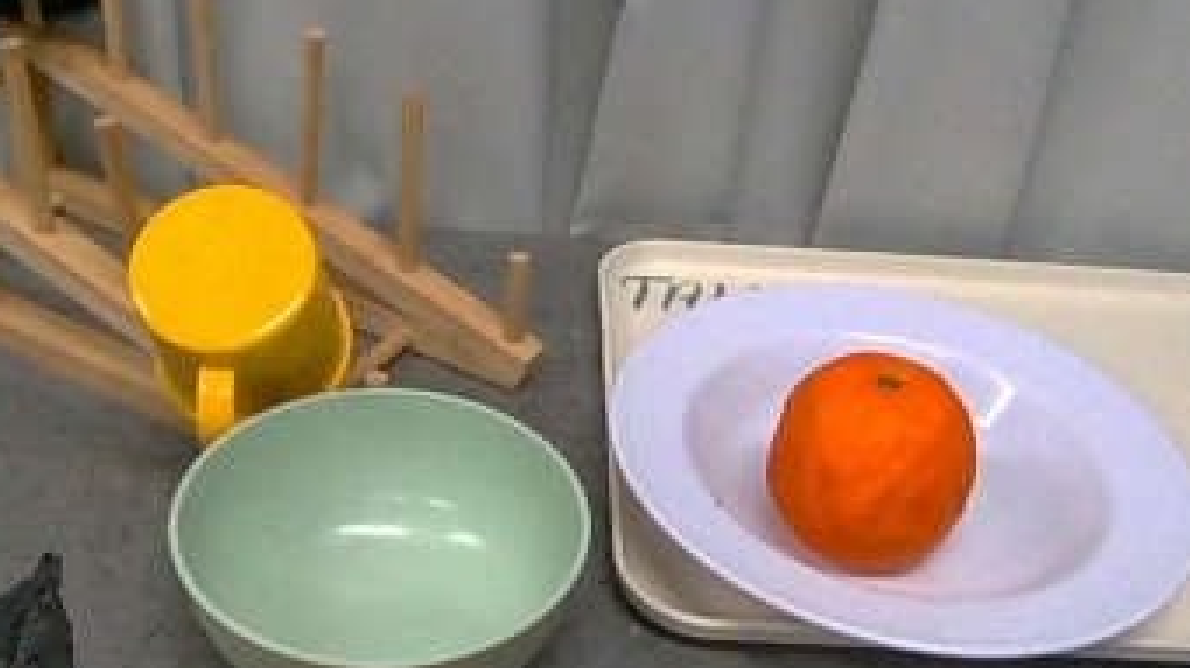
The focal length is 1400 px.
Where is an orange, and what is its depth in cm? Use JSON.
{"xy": [876, 452], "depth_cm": 49.3}
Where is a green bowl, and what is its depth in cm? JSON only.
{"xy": [379, 547], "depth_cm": 50.8}
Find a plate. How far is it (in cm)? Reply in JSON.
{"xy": [1069, 547], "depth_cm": 54.3}
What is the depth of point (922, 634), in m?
0.467
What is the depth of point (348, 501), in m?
0.509
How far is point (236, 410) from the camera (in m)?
0.500
